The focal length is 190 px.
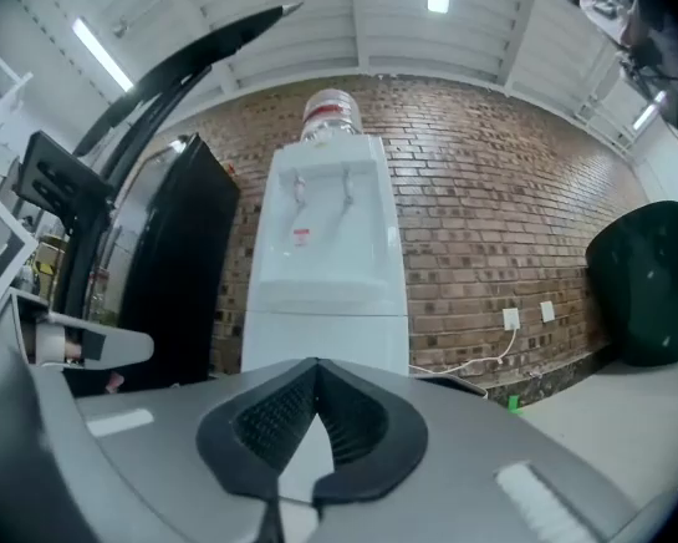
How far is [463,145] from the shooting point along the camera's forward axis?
0.905 m

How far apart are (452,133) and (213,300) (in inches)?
62.85

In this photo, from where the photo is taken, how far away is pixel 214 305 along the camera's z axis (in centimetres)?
69.1

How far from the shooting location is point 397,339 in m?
0.292

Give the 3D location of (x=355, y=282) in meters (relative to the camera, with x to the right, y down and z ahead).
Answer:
(0.027, 0.017, 0.311)

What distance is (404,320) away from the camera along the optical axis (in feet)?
0.984

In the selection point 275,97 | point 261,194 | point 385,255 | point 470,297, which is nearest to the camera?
point 385,255

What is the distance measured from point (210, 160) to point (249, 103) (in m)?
1.201

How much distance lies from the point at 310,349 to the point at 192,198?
682mm

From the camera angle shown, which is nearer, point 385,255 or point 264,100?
point 385,255

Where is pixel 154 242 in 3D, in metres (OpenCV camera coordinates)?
(-0.546, -0.088, 0.408)

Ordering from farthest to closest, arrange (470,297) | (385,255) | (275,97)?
(275,97)
(470,297)
(385,255)

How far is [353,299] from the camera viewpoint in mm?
312

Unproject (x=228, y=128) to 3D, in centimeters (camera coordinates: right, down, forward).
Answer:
(-84.8, -113.8, 112.1)

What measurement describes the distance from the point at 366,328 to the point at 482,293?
653 millimetres

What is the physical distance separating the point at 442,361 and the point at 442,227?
0.542 meters

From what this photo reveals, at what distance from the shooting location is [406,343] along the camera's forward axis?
0.290 m

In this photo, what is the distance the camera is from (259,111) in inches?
45.15

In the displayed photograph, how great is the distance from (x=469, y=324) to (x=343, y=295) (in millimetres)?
620

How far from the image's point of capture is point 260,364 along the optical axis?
11.67 inches

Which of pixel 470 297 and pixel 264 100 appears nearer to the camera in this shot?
pixel 470 297

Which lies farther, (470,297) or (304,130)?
(470,297)

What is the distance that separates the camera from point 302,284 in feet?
1.041
